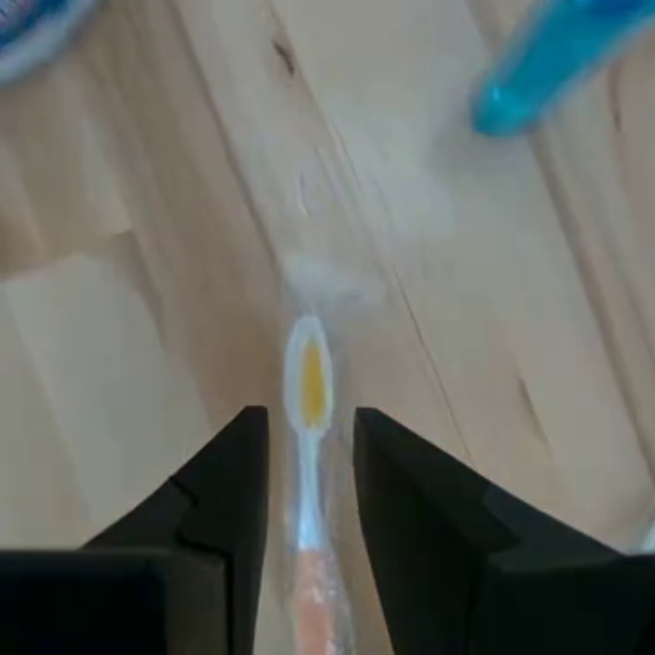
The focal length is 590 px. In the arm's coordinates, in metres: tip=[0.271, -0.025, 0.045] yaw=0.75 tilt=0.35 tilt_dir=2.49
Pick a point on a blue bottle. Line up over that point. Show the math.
Blue bottle: at (575, 33)
Where the gripper would land: (305, 392)
Offset right in the image ≈ 0.049 m
Offset up in the image ≈ 0.075 m
Image right, in the arm's axes = (cos(yaw), sin(yaw)) = (cos(0.75), sin(0.75)) = (0.732, 0.682)
Image up, in the arm's axes = (-sin(yaw), cos(yaw)) = (-0.682, 0.732)
Move = offset right × image right + offset up × image up = 0.049 × (0.732, 0.682) + 0.075 × (-0.682, 0.732) = (-0.015, 0.088) m
New position = tip + move = (0.271, -0.025) + (-0.015, 0.088) = (0.256, 0.063) m
Distance to move = √((-0.015)² + 0.088²) = 0.089 m
Lined up already (within 0.02 m)? 0.089 ≥ 0.02, so no
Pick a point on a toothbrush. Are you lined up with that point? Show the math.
Toothbrush: at (310, 397)
Where the gripper would land: (305, 392)
Offset right in the image ≈ 0.001 m
Offset up in the image ≈ -0.002 m
Image right, in the arm's axes = (cos(yaw), sin(yaw)) = (cos(0.75), sin(0.75)) = (0.732, 0.682)
Image up, in the arm's axes = (-sin(yaw), cos(yaw)) = (-0.682, 0.732)
Move = offset right × image right + offset up × image up = 0.001 × (0.732, 0.682) + (-0.002) × (-0.682, 0.732) = (0.002, -0.001) m
New position = tip + move = (0.271, -0.025) + (0.002, -0.001) = (0.273, -0.026) m
Distance to move = √(0.002² + (-0.001)²) = 0.002 m
Lined up (within 0.02 m)? 0.002 < 0.02, so yes
